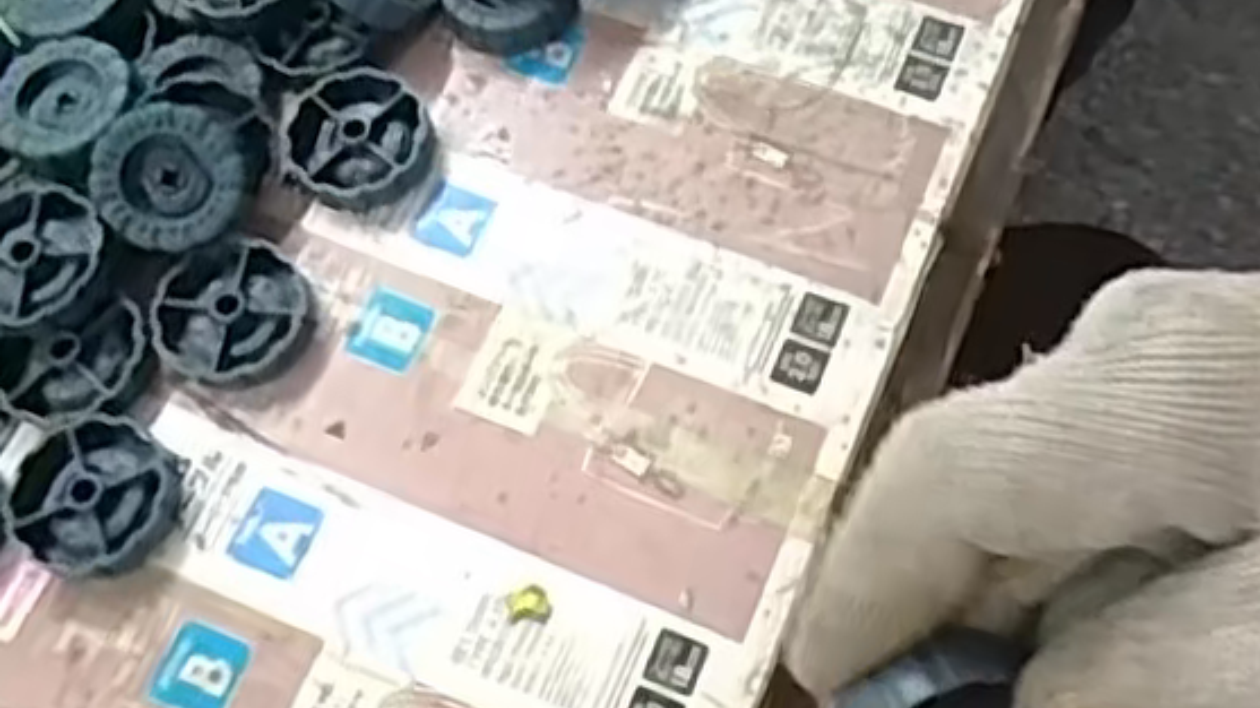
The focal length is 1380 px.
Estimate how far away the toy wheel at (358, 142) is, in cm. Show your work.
Opposite edges: (278, 146), (439, 145)
True size ~ 4.5 cm
Apparent size = sqrt((439 - 278)**2 + (146 - 145)**2) = 161 px
Distance = focal length * true size / apparent size = 1380 * 4.5 / 161 = 38.6 cm
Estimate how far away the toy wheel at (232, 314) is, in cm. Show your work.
Opposite edges: (147, 314), (318, 314)
True size ~ 4.5 cm
Apparent size = 318 - 147 = 171 px
Distance = focal length * true size / apparent size = 1380 * 4.5 / 171 = 36.3 cm
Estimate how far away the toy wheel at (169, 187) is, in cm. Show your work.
Opposite edges: (87, 179), (253, 179)
True size ~ 4.4 cm
Apparent size = 253 - 87 = 166 px
Distance = focal length * true size / apparent size = 1380 * 4.4 / 166 = 36.6 cm
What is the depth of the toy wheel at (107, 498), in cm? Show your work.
Opposite edges: (5, 497), (186, 497)
True size ~ 4.6 cm
Apparent size = 186 - 5 = 181 px
Distance = focal length * true size / apparent size = 1380 * 4.6 / 181 = 35.1 cm
